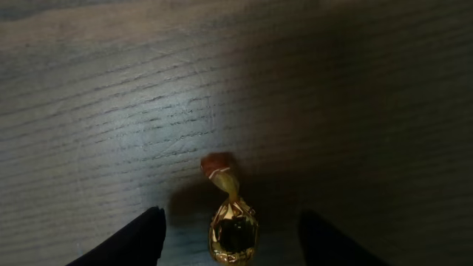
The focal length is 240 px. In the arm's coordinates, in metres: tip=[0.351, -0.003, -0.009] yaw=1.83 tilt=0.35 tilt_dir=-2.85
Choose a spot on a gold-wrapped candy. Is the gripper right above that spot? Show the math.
Gold-wrapped candy: at (233, 224)
Spot straight below the gripper: (236, 206)
Gap right in the picture ≈ -0.001 m
Gap up in the picture ≈ 0.000 m
Picture right, in the arm's axes = (cos(yaw), sin(yaw)) = (cos(1.83), sin(1.83)) = (-0.256, 0.967)
Picture up, in the arm's axes = (-sin(yaw), cos(yaw)) = (-0.967, -0.256)
Move = gap right × picture right + gap up × picture up = -0.001 × (-0.256, 0.967) + 0.000 × (-0.967, -0.256) = (0.000, -0.001) m
Target = tip + move = (0.351, -0.003) + (0.000, -0.001) = (0.351, -0.004) m
Distance to move = √(0.000² + (-0.001)²) = 0.001 m
Lined up (within 0.02 m)? 0.001 < 0.02, so yes
